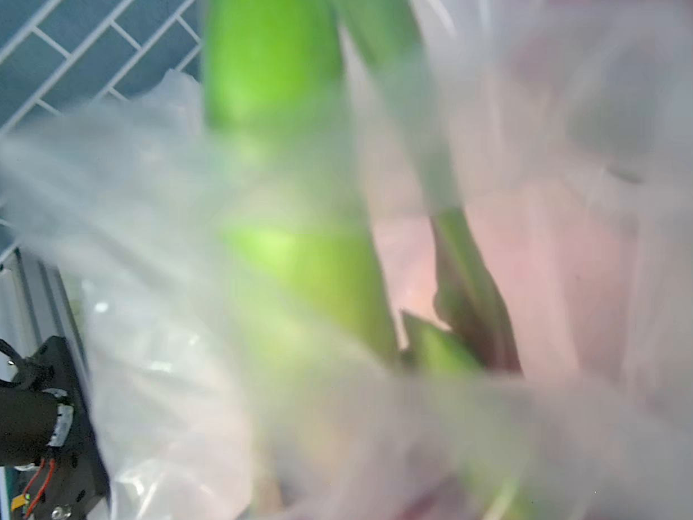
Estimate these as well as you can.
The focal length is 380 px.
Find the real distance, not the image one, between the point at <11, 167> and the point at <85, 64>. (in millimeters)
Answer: 149 mm
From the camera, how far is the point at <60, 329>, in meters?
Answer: 0.506 m
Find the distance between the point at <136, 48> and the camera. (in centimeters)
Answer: 57.8 cm
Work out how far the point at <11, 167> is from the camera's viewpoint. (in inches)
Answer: 22.6 in
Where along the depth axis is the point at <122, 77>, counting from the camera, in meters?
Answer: 0.590 m
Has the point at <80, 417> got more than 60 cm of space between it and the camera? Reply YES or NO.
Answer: NO
